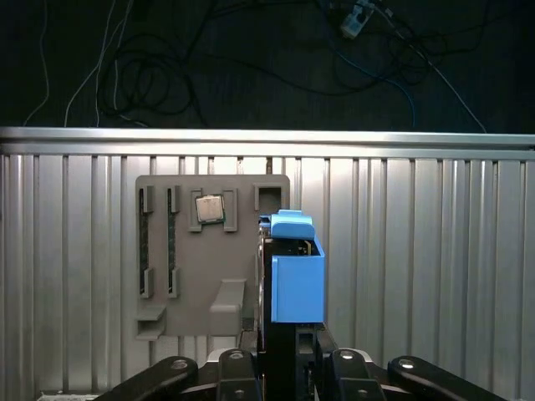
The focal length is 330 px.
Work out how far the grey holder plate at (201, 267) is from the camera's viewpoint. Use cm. The depth is 44.7 cm.
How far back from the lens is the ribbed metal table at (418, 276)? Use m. The depth is 0.462 m.
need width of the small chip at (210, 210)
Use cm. It measures about 3.5 cm.
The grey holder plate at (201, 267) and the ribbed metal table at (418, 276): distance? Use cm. My estimate is 30.1 cm.
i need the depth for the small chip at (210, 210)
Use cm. Depth: 43.4 cm.
